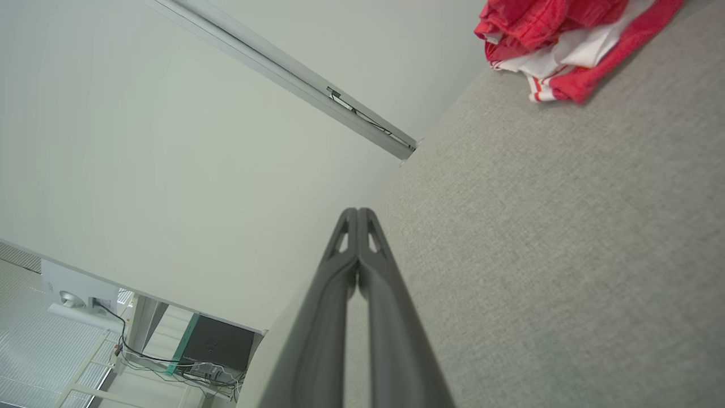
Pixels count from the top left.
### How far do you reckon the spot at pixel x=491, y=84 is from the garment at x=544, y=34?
13.5 cm.

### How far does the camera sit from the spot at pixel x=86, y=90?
61.5 cm.

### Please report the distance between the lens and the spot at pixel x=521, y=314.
15.9 cm.

